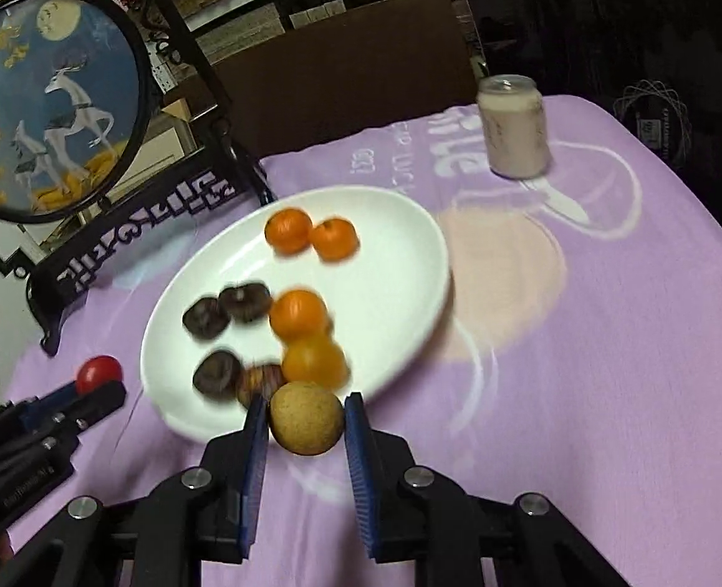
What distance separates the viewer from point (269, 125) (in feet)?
3.490

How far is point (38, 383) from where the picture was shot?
0.366m

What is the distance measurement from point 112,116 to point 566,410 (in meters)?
0.502

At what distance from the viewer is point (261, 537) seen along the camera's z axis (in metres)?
0.185

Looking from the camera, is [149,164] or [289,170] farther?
[149,164]

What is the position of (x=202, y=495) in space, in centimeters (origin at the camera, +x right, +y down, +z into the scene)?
(-3.2, 4.2, 6.6)

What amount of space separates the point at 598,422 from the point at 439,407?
95 mm

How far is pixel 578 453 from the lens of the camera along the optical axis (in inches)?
6.51

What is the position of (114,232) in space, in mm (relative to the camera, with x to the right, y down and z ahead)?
(-322, -84, 427)

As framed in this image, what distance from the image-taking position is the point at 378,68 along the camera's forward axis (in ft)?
2.982

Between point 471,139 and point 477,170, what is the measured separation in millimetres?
73

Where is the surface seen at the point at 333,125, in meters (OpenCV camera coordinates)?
(-0.068, -0.490, 1.044)

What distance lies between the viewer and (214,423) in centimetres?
23.1

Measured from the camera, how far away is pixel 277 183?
48.2 centimetres

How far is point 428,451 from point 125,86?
1.495 feet

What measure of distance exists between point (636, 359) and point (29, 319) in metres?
1.565

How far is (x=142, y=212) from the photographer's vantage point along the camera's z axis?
0.432 meters

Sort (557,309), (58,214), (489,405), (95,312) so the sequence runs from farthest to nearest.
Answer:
(95,312)
(58,214)
(557,309)
(489,405)

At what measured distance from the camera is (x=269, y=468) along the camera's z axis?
0.217 metres

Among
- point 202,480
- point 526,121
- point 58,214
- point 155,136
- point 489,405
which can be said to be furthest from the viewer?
point 155,136

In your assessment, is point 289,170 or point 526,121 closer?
point 526,121

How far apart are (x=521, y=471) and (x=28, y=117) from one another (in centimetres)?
56.0

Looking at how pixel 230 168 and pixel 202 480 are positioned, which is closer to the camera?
pixel 202 480
